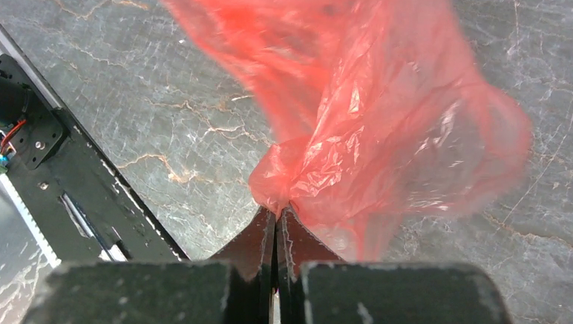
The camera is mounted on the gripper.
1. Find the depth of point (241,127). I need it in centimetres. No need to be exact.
33
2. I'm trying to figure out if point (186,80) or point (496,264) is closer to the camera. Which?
point (496,264)
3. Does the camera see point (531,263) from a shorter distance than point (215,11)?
yes
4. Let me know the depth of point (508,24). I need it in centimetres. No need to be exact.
28
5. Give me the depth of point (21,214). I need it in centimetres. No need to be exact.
39
